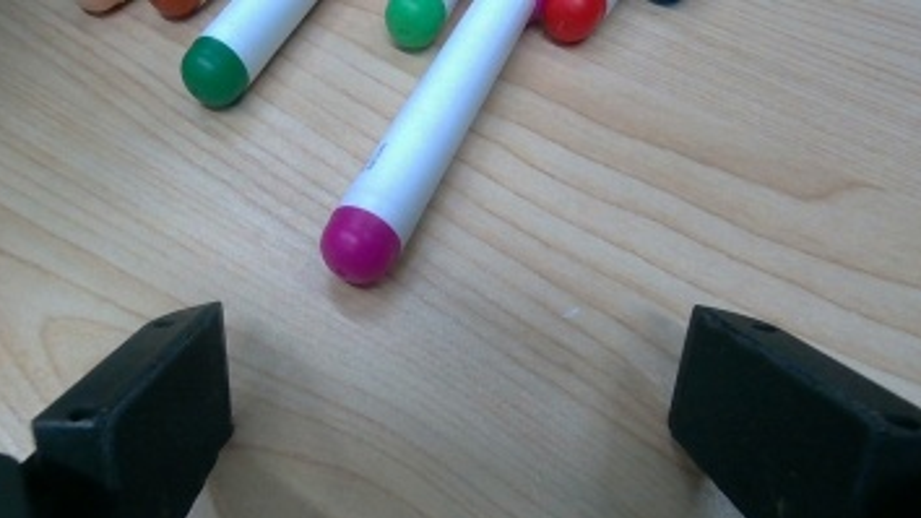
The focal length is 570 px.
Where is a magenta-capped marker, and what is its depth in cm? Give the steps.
Location: (417, 144)
Opposite edges: (397, 117), (456, 150)
Span in the image = √((456 - 397)² + (150 - 117)²) = 68 px
Physical span ≈ 1.4 cm
Depth = focal length · physical span / span in the image = 570 · 1.4 / 68 = 11.7 cm
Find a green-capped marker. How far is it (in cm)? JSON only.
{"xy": [238, 48], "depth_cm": 13.1}
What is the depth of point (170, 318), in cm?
8.4
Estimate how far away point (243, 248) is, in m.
0.121
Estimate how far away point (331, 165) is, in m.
0.131
